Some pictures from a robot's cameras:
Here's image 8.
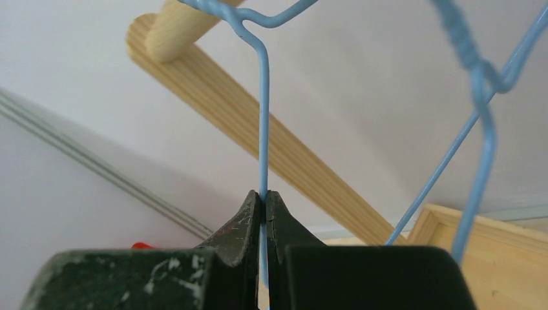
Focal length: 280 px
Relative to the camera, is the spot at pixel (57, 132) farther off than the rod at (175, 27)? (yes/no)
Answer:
Yes
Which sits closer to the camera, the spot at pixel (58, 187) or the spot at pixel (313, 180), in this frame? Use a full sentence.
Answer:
In the depth comparison of the spot at pixel (58, 187) and the spot at pixel (313, 180), the closer one is the spot at pixel (313, 180).
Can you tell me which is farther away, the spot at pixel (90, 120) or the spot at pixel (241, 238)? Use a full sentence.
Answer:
Seen from the camera, of the spot at pixel (90, 120) and the spot at pixel (241, 238) the further one is the spot at pixel (90, 120).
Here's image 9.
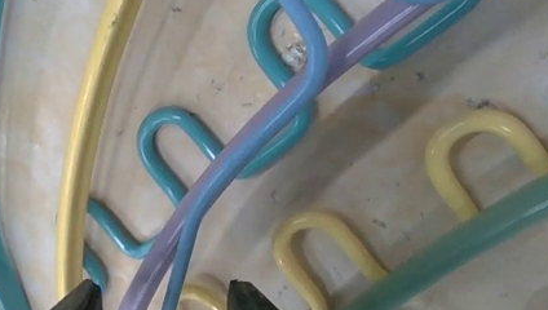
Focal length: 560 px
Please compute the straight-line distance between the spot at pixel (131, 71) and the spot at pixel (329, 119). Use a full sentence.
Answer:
The spot at pixel (131, 71) and the spot at pixel (329, 119) sit about 0.060 metres from each other.
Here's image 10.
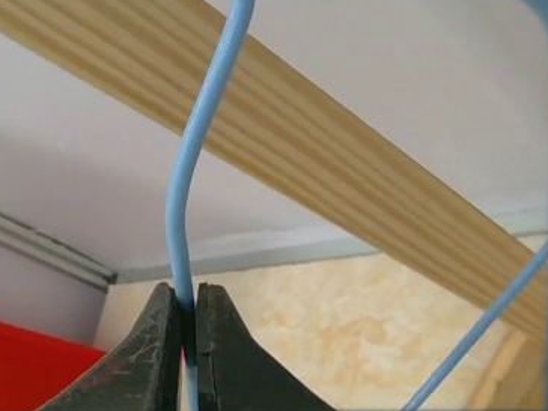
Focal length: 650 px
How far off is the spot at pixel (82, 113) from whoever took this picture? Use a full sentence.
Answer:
As far as I can tell, the spot at pixel (82, 113) is 0.600 metres from the camera.
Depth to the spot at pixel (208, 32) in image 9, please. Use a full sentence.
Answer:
The z-distance from the camera to the spot at pixel (208, 32) in image 9 is 0.152 metres.
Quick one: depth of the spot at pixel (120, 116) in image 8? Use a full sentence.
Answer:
From where the picture was taken, the spot at pixel (120, 116) in image 8 is about 0.621 metres away.
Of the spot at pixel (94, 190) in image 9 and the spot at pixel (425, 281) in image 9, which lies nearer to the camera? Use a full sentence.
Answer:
Of the two, the spot at pixel (94, 190) in image 9 and the spot at pixel (425, 281) in image 9, the one nearest the camera is the spot at pixel (425, 281) in image 9.
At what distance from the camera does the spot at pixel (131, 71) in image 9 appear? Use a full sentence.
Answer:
Measured from the camera, the spot at pixel (131, 71) in image 9 is 0.163 metres away.
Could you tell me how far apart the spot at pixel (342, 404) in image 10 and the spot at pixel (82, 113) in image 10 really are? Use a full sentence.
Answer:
The spot at pixel (342, 404) in image 10 and the spot at pixel (82, 113) in image 10 are 0.365 metres apart.
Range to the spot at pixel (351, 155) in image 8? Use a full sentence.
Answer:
The spot at pixel (351, 155) in image 8 sits 0.528 metres from the camera.
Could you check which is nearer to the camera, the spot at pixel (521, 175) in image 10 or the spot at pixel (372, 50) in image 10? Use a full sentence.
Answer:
In the comparison between the spot at pixel (521, 175) in image 10 and the spot at pixel (372, 50) in image 10, the closer to the camera is the spot at pixel (372, 50) in image 10.
